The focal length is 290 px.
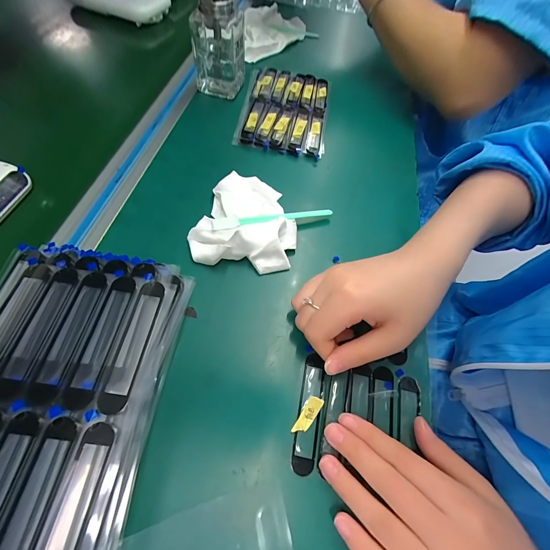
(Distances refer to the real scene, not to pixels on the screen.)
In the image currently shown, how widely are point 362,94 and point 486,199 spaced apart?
31.4 cm

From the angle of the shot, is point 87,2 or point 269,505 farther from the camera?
point 87,2

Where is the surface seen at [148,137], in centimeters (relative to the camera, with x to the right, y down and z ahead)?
(-14.4, -15.7, 32.9)

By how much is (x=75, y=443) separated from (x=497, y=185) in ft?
1.206

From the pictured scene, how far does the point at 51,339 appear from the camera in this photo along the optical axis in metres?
0.174

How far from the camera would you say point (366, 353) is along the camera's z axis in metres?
0.199

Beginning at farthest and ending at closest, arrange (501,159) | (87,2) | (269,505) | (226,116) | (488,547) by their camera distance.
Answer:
(87,2), (226,116), (501,159), (269,505), (488,547)

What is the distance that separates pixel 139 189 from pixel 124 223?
0.040m

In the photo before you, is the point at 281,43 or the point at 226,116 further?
the point at 281,43

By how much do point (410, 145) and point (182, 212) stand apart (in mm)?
420

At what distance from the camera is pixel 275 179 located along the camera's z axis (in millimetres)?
595

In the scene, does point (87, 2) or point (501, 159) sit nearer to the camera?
point (501, 159)

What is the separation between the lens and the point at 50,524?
134 mm

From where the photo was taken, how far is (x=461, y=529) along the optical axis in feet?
0.487

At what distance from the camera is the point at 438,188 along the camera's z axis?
0.326 meters

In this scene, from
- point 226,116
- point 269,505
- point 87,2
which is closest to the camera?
point 269,505

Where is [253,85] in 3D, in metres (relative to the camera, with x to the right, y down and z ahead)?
(-0.028, -0.254, 0.386)

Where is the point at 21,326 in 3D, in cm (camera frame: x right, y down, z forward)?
(-15.4, 3.1, 17.5)

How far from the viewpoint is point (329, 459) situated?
0.187 m

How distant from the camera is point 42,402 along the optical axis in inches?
6.07

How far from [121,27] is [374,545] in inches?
26.65

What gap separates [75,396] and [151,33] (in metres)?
0.550

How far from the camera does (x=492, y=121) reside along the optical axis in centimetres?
39.4
